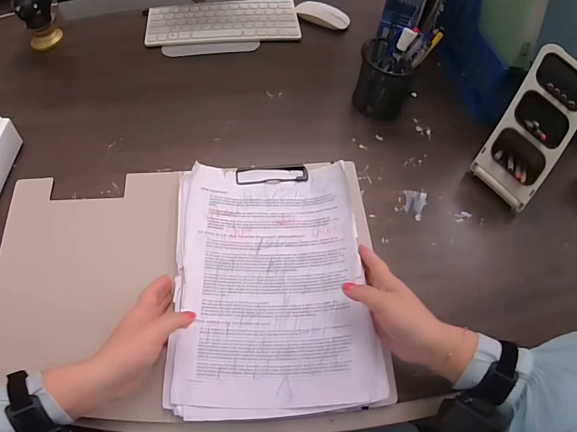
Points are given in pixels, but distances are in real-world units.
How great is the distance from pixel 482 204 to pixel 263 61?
426mm

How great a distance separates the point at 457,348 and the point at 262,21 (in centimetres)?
61.6

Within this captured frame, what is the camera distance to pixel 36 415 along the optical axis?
265 millimetres

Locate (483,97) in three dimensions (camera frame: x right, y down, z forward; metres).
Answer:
(0.341, -0.189, 0.624)

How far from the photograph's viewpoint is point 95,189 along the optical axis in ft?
1.655

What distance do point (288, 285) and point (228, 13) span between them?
514 mm

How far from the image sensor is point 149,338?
336mm

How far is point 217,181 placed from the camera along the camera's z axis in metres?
0.513

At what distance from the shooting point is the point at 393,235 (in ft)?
1.711

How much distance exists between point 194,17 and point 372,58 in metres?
0.344

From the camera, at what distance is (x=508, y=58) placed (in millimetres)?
536

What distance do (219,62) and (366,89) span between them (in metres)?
0.251

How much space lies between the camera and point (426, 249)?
51.3cm

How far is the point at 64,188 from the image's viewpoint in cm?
49.7

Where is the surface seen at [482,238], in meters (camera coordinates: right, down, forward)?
(0.273, 0.035, 0.526)

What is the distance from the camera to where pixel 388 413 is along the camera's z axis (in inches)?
16.41

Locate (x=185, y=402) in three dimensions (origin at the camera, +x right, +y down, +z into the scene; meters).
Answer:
(-0.093, 0.187, 0.369)
